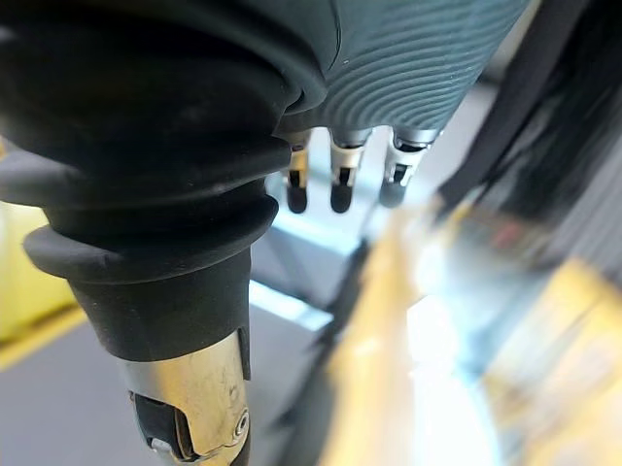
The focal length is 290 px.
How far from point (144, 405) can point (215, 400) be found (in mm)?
18

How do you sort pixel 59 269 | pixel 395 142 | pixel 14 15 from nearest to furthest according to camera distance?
pixel 14 15
pixel 59 269
pixel 395 142

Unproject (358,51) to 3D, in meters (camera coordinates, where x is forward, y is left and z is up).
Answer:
(0.073, -0.014, 0.048)

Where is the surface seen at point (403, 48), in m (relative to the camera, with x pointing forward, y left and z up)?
(0.074, -0.026, 0.050)

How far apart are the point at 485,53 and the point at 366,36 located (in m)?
0.041

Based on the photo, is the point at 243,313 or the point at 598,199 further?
the point at 598,199

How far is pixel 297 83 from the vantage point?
69 mm

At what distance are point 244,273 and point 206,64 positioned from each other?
47 millimetres

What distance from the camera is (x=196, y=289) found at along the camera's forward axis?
0.217 ft

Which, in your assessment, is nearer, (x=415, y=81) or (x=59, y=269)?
(x=59, y=269)

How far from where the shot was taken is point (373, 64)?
0.079 meters

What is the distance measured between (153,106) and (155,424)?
7.7cm

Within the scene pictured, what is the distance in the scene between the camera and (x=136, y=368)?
70 mm

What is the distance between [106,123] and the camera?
4.4cm

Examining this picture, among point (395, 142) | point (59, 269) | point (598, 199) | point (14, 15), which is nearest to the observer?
point (14, 15)

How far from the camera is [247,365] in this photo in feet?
0.313

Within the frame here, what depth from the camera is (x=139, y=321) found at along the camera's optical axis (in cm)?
6.5

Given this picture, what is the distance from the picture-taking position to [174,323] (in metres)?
0.067

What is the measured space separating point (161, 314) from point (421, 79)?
0.315ft

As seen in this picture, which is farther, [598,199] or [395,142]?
[598,199]

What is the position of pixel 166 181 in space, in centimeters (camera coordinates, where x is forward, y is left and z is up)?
(5.1, 2.4, 1.1)

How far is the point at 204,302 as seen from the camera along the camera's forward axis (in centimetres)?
6.8

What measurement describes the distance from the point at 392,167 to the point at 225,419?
0.444ft
